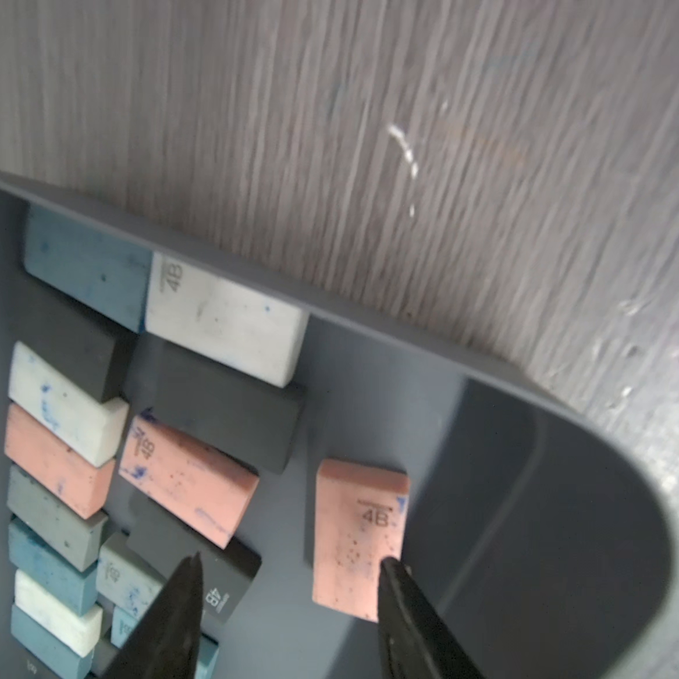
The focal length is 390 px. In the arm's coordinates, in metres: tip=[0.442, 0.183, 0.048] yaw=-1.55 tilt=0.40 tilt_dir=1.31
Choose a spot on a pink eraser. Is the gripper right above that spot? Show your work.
Pink eraser: pixel (361, 496)
Where the gripper would land: (325, 520)
Offset right in the picture ≈ 0.009 m
Offset up in the picture ≈ 0.009 m
Picture right, in the arm's axes = (cos(yaw), sin(yaw)) = (cos(-1.55), sin(-1.55)) = (0.021, -1.000)
Picture up, in the arm's axes = (-sin(yaw), cos(yaw)) = (1.000, 0.021)
Move = offset right × picture right + offset up × picture up = 0.009 × (0.021, -1.000) + 0.009 × (1.000, 0.021) = (0.009, -0.009) m
Goal = tip + move = (0.442, 0.183) + (0.009, -0.009) = (0.451, 0.174) m
Length of the move = √(0.009² + (-0.009)²) = 0.013 m
Lined up (within 0.02 m)? 0.013 < 0.02, so yes
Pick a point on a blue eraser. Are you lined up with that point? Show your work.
Blue eraser: pixel (81, 260)
Where the gripper would land: (325, 520)
Offset right in the picture ≈ -0.079 m
Offset up in the picture ≈ 0.063 m
Picture right, in the arm's axes = (cos(yaw), sin(yaw)) = (cos(-1.55), sin(-1.55)) = (0.021, -1.000)
Picture up, in the arm's axes = (-sin(yaw), cos(yaw)) = (1.000, 0.021)
Move = offset right × picture right + offset up × picture up = -0.079 × (0.021, -1.000) + 0.063 × (1.000, 0.021) = (0.061, 0.080) m
Goal = tip + move = (0.442, 0.183) + (0.061, 0.080) = (0.503, 0.263) m
Length of the move = √(0.061² + 0.080²) = 0.101 m
Lined up (within 0.02 m)? 0.101 ≥ 0.02, so no
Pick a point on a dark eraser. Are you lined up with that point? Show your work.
Dark eraser: pixel (221, 405)
Where the gripper would land: (325, 520)
Offset right in the picture ≈ -0.032 m
Offset up in the picture ≈ 0.027 m
Picture right, in the arm's axes = (cos(yaw), sin(yaw)) = (cos(-1.55), sin(-1.55)) = (0.021, -1.000)
Picture up, in the arm's axes = (-sin(yaw), cos(yaw)) = (1.000, 0.021)
Move = offset right × picture right + offset up × picture up = -0.032 × (0.021, -1.000) + 0.027 × (1.000, 0.021) = (0.026, 0.033) m
Goal = tip + move = (0.442, 0.183) + (0.026, 0.033) = (0.468, 0.216) m
Length of the move = √(0.026² + 0.033²) = 0.042 m
Lined up (within 0.02 m)? 0.042 ≥ 0.02, so no
